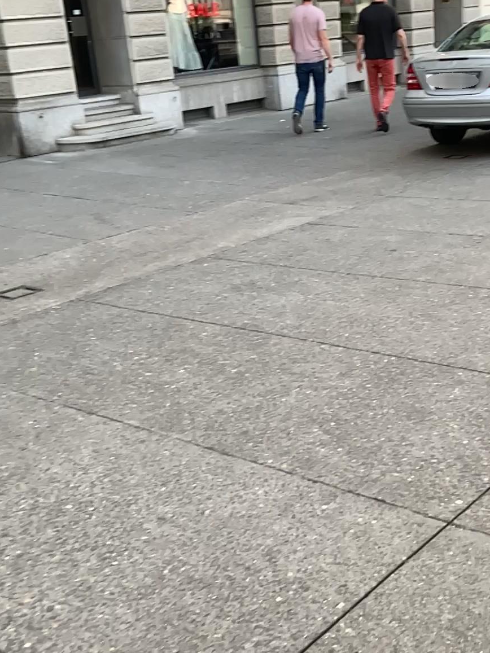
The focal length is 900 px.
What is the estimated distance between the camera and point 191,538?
9.07 ft

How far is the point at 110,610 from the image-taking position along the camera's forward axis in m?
2.46

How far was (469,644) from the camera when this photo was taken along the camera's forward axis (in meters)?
2.13

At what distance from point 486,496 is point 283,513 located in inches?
25.2

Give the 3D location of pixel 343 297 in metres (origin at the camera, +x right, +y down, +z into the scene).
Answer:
(0.54, -0.16, 4.98)

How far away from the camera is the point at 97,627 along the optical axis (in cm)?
239

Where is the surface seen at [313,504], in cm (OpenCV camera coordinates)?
(22, 57, 287)

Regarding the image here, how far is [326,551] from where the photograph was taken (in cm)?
260

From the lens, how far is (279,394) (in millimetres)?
3767

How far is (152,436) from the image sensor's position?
3.51m

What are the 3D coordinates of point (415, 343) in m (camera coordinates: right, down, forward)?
(0.79, 0.08, 4.16)

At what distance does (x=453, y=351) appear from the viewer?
400 cm

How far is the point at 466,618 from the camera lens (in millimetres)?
2227
